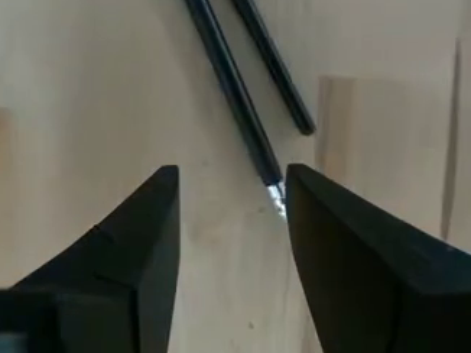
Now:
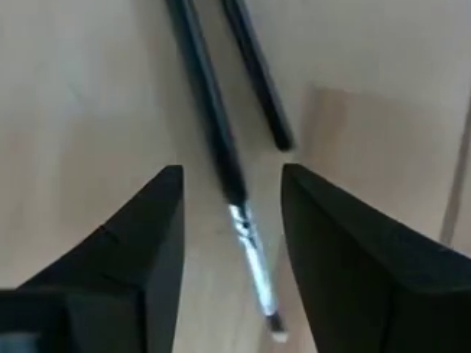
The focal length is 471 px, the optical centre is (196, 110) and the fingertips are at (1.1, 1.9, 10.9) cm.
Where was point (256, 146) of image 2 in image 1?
[284, 134]
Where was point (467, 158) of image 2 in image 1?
[457, 121]
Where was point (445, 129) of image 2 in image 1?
[436, 98]
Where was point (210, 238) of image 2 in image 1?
[253, 217]
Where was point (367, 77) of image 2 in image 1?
[369, 64]
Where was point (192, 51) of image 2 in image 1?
[223, 63]
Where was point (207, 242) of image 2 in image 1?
[250, 220]
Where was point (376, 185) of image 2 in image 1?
[384, 156]
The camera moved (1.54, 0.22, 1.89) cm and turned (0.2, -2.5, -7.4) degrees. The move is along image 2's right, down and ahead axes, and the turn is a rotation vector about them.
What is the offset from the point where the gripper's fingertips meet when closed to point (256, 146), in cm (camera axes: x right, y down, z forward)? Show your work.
Match in image 1: (284, 134)
Lens distortion: small
Corrected for the turn = (284, 134) rotated by (-0.2, 2.5, 7.4) degrees = (301, 148)
Disparity in x = 301 - 256 = 45 px
Pixels from centre = 301 - 196 = 105 px
Depth = (focal length * move right - pixels from centre * move ahead) / disparity = (471 * 1.54 - 105 * 1.89) / 45 = (725.34 - 198.45) / 45 = 526.89 / 45 = 11.7 cm
Right of the camera = (x - centre x) * depth / focal length = (256 - 196) * 11.7 / 471 = 1.5 cm
Down from the camera = (y - centre y) * depth / focal length = (146 - 110) * 11.7 / 471 = 0.9 cm
From the fingertips = (right, down, depth) - fingertips = (1.5, 0.9, 11.7) - (1.1, 1.9, 10.9) = (0.4, -1.0, 0.8) cm
If I closed now, would that point be between the fingertips? maybe
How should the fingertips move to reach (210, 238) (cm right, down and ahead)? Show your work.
Match in image 1: (253, 217)
Lens distortion: small
Corrected for the turn = (253, 217) rotated by (-0.2, 2.5, 7.4) degrees = (259, 227)
Disparity in x = 259 - 210 = 49 px
Pixels from centre = 259 - 196 = 63 px
Depth = (focal length * move right - pixels from centre * move ahead) / disparity = (471 * 1.54 - 63 * 1.89) / 49 = (725.34 - 119.07) / 49 = 606.27 / 49 = 12.4 cm
Right of the camera = (x - centre x) * depth / focal length = (210 - 196) * 12.4 / 471 = 0.4 cm
Down from the camera = (y - centre y) * depth / focal length = (238 - 110) * 12.4 / 471 = 3.4 cm
From the fingertips = (right, down, depth) - fingertips = (0.4, 3.4, 12.4) - (1.1, 1.9, 10.9) = (-0.7, 1.5, 1.5) cm
If I closed now, would that point be between the fingertips? no
